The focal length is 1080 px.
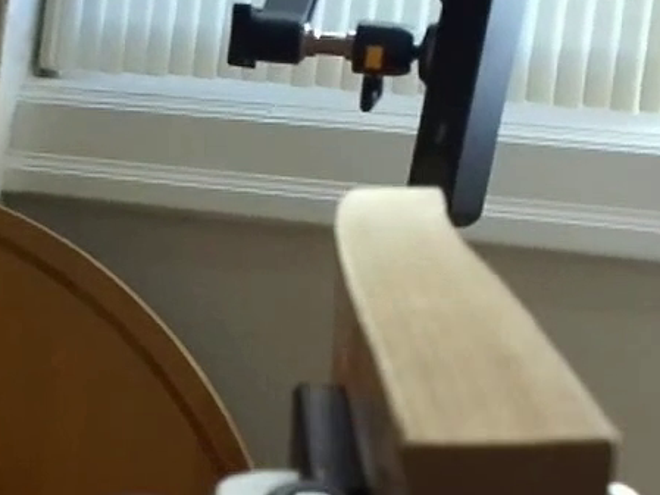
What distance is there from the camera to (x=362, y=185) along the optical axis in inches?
35.33

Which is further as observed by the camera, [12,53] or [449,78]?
[12,53]

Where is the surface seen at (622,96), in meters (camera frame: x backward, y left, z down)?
(-0.901, -0.226, -0.117)

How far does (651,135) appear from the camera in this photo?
89.3 centimetres

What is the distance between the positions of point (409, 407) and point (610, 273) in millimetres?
794

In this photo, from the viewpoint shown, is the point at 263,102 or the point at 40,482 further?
the point at 263,102

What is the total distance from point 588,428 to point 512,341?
0.82 inches

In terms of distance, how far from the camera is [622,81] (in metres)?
0.900

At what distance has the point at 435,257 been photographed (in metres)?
0.154

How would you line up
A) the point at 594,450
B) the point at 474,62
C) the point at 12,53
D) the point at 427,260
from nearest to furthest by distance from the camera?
the point at 594,450 → the point at 427,260 → the point at 474,62 → the point at 12,53

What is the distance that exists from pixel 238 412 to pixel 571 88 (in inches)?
14.72

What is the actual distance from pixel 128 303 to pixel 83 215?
0.167 metres

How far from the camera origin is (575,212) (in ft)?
2.877

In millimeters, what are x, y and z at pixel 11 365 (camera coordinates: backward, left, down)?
(-797, 244, 89)

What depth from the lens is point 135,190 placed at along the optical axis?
2.995ft

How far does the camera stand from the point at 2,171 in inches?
35.87

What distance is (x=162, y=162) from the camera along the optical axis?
36.24 inches

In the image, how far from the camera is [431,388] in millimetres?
113

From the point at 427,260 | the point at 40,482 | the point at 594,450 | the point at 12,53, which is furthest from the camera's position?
the point at 12,53

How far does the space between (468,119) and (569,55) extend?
0.376 meters

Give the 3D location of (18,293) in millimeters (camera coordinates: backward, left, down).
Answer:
(-805, 239, 34)

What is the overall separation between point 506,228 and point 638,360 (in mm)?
144
